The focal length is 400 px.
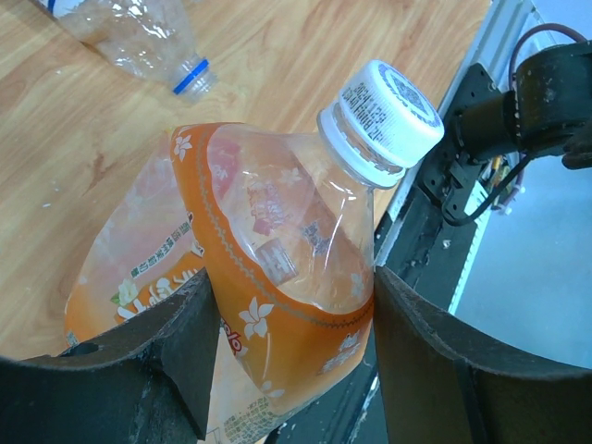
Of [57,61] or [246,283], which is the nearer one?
[246,283]

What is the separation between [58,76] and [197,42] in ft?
0.324

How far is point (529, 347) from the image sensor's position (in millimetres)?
480

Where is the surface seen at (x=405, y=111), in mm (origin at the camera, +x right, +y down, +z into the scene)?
(27, -27, 99)

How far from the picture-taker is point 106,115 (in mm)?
257

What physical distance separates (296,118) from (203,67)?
0.100m

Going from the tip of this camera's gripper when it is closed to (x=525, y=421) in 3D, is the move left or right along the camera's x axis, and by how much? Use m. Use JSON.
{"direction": "right", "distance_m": 0.029}

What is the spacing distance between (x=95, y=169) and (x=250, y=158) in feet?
0.544

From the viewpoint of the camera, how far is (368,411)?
0.335 meters

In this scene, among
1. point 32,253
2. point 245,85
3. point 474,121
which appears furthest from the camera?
point 474,121

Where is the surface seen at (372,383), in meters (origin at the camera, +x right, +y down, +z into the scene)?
(0.066, 0.140, 0.342)

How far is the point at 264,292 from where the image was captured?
0.373 ft

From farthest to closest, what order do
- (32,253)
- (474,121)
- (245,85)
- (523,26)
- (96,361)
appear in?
(523,26) > (474,121) > (245,85) > (32,253) > (96,361)

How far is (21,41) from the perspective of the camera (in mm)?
237

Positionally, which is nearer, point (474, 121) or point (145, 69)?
point (145, 69)

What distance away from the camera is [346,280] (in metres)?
0.119

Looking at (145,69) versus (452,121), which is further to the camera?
(452,121)

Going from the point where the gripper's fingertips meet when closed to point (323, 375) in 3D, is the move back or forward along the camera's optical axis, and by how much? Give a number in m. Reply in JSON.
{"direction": "back", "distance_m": 0.027}

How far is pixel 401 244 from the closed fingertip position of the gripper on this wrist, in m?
0.256

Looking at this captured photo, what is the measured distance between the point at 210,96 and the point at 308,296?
22.5cm

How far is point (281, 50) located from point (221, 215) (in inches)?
10.12

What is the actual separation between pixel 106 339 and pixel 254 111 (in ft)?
0.850

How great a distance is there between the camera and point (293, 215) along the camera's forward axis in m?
0.117

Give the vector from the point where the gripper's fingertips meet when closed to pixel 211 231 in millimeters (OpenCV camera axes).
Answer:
(-27, -16, -28)

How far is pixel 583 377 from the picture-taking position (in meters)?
0.042

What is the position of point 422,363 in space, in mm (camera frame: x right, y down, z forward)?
(28, 31, 87)

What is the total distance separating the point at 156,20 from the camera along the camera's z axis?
0.240 m
